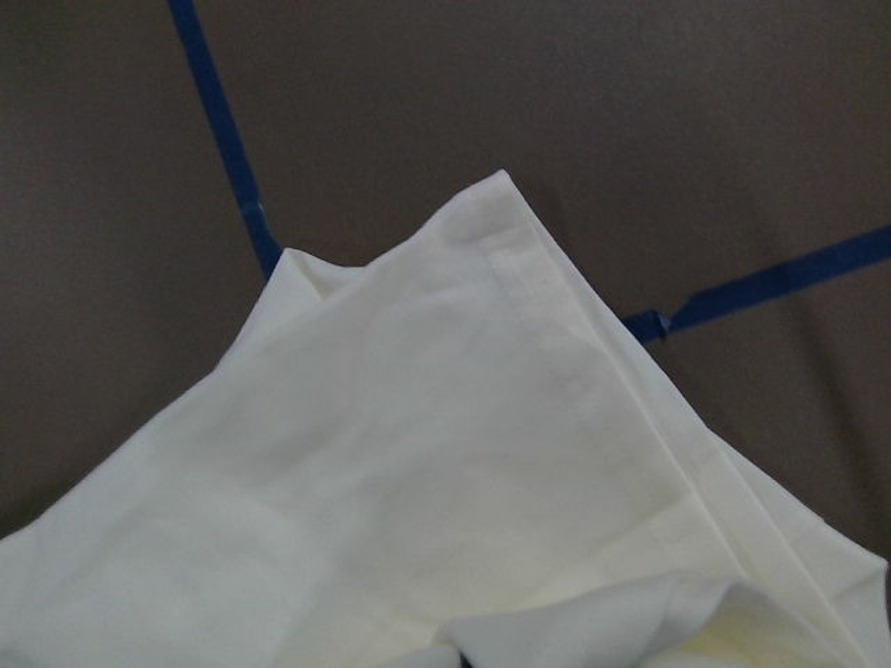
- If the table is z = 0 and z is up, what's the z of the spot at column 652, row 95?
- 0.000 meters
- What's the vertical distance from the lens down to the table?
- 0.227 meters
